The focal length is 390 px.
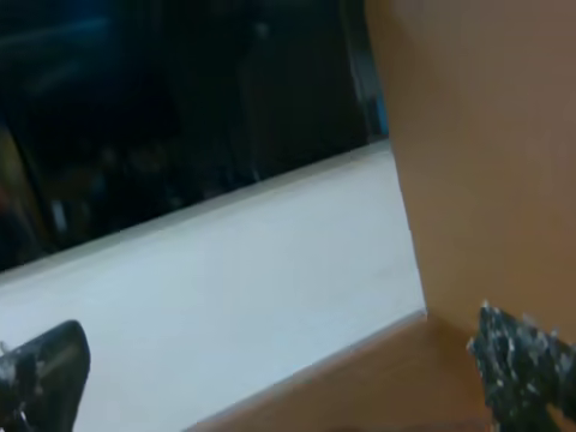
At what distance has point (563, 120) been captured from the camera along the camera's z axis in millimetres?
485

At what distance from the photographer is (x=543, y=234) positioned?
22.29 inches

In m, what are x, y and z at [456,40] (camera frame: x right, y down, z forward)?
(0.243, -0.254, 0.569)

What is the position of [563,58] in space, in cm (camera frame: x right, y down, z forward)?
(31.7, -18.2, 45.9)

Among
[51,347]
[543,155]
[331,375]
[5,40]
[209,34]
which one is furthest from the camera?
[331,375]

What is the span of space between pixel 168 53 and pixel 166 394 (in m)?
0.607

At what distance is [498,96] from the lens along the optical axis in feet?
1.784

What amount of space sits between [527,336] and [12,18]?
0.788m

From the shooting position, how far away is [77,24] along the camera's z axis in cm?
63.0

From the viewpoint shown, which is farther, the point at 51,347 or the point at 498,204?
the point at 498,204

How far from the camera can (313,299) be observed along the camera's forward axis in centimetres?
77.2

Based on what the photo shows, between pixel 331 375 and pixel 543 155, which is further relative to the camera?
pixel 331 375

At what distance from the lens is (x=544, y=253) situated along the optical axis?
1.888 ft

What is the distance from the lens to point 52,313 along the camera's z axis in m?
0.597

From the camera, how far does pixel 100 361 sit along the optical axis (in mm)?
628

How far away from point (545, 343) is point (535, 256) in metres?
0.604

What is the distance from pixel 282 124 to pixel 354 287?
14.25 inches

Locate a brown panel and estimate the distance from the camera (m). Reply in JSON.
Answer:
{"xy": [526, 156], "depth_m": 0.544}
